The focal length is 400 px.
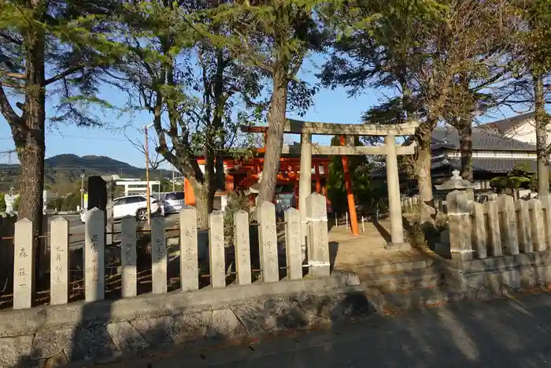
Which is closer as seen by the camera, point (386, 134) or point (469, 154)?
point (386, 134)

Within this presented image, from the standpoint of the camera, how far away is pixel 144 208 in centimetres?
2302

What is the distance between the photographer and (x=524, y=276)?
6934 mm

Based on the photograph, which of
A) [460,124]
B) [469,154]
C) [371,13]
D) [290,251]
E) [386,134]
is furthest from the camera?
[469,154]

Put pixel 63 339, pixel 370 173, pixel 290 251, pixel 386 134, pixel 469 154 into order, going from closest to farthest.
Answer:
pixel 63 339
pixel 290 251
pixel 386 134
pixel 469 154
pixel 370 173

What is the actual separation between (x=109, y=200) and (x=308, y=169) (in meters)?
9.57

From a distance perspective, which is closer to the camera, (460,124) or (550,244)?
(550,244)

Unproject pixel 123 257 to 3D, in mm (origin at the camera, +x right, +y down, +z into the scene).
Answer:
(-1739, 836, 4621)

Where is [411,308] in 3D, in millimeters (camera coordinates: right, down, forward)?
(1946, 1782, 5801)

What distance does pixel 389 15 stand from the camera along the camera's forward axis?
7.09 metres

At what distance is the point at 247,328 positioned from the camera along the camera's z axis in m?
4.87

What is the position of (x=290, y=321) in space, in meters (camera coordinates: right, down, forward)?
(0.18, 1.72, 5.08)

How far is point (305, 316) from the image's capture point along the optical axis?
5.15m

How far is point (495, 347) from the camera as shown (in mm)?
4352

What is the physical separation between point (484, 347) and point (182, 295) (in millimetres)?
3391

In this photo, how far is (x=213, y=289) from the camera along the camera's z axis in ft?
16.0

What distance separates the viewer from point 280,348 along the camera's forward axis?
4.49m

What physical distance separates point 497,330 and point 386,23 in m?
5.57

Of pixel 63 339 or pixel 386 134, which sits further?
pixel 386 134

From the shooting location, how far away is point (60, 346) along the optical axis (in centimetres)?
419

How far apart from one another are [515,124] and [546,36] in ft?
22.1

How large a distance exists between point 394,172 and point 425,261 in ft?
6.64

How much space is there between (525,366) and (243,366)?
273 centimetres
